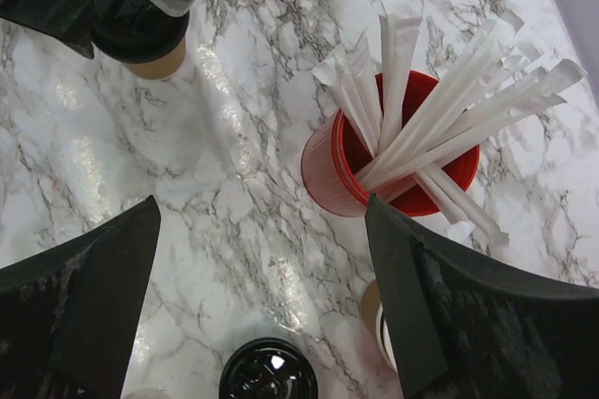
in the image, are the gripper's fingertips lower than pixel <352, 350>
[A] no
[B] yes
A
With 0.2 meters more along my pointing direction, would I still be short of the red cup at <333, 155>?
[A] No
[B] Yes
A
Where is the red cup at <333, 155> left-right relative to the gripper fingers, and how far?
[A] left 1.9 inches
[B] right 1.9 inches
B
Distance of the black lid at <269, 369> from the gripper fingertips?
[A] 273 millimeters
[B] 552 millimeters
A
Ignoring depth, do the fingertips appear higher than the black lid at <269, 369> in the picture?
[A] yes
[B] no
A
